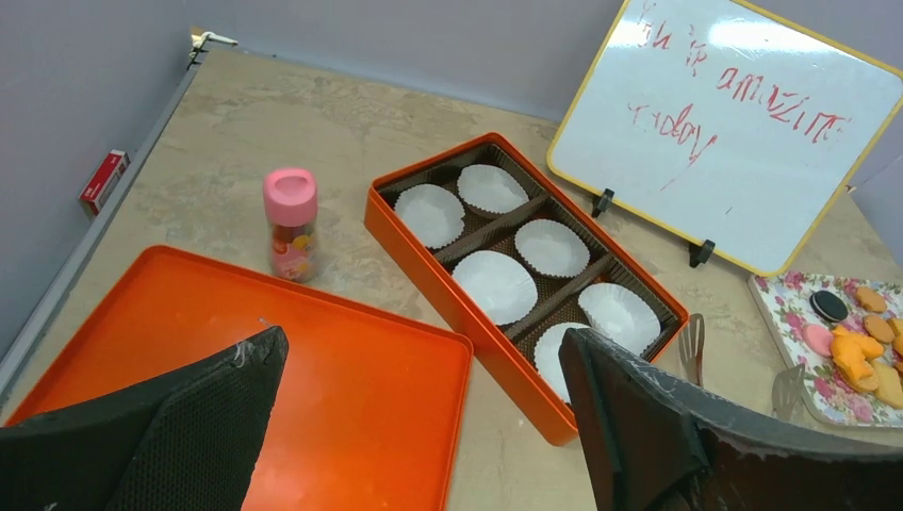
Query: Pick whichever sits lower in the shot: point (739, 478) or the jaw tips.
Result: point (739, 478)
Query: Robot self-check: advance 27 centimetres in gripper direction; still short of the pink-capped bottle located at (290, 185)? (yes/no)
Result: no
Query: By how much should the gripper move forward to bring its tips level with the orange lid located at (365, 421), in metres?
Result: 0.081 metres
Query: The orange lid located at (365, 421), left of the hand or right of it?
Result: left
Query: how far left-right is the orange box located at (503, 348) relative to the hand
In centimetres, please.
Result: right: 4.8 centimetres
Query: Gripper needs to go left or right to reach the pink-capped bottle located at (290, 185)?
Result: left
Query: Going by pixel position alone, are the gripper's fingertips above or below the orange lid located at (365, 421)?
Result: above
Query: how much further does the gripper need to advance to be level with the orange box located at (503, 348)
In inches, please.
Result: 5.4 inches
